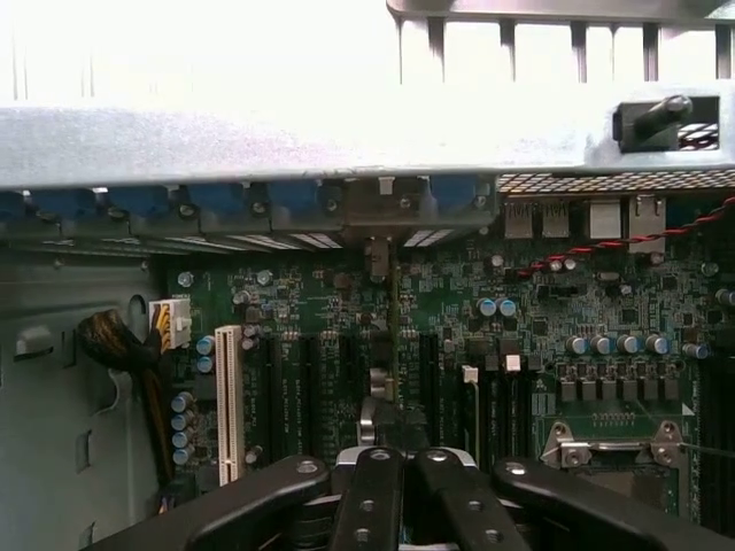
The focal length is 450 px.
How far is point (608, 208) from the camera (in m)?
0.20
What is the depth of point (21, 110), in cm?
8.5
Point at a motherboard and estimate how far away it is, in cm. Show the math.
Pixel: (563, 361)
Edges: (192, 335), (699, 366)
Span in pixels = √((699 − 192)² + (366 − 335)²) = 508 px
Physical span ≈ 26.5 cm
Depth = focal length × physical span / span in pixels = 450 × 26.5 / 508 = 23.5 cm
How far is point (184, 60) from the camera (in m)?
0.25
